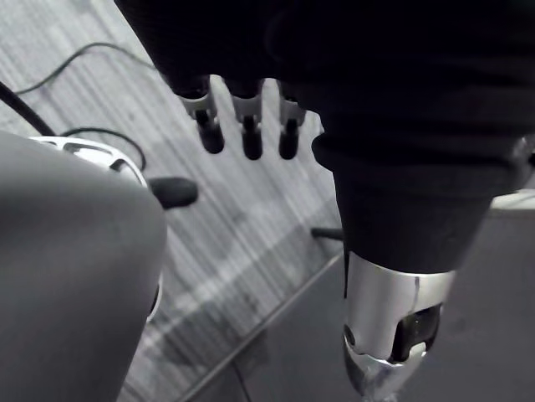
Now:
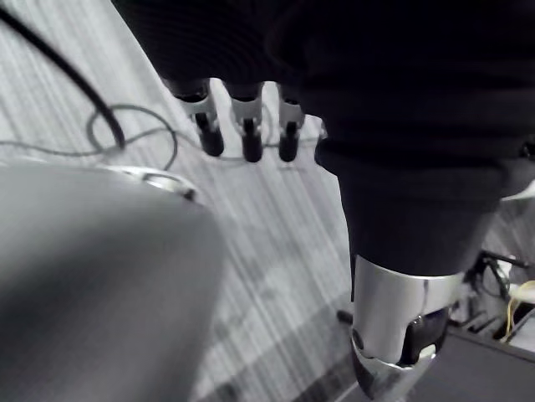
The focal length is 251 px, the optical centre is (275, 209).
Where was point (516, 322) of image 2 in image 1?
hidden
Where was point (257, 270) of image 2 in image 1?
[226, 194]
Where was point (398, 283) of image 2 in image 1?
on the gripper
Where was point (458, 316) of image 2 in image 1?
hidden
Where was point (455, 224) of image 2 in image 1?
on the gripper
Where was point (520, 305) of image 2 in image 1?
hidden
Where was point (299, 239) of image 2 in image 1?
[267, 161]
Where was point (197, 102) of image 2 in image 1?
on the gripper
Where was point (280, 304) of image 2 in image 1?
[254, 225]
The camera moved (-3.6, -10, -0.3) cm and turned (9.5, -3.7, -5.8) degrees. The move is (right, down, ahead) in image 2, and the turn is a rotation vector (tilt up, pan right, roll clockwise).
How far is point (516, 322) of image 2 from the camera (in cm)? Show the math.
Match in image 1: hidden, so can't triangulate
Depth ~ 88.0 cm
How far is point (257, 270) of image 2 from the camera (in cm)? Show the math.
Match in image 1: (226, 194)
Lens distortion: small
With the camera's turn undone = (226, 194) rotated by (-9.5, 3.7, 5.8) degrees = (242, 232)
Parallax in y = 232 - 270 = -38 px
Pixels from centre = 232 - 209 = 23 px
Depth = (focal length * move down - pixels from centre * move ahead) / parallax = (251 * (-10) - 23 * (-0.3)) / (-38) = (-2510 - (-6.9)) / (-38) = -2503.1 / (-38) = 65.9 cm
